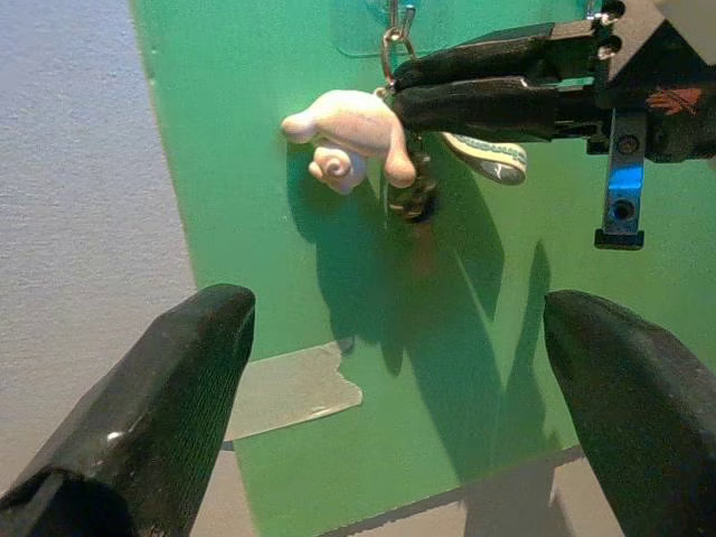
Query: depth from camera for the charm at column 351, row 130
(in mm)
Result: about 161 millimetres
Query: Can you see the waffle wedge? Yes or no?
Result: no
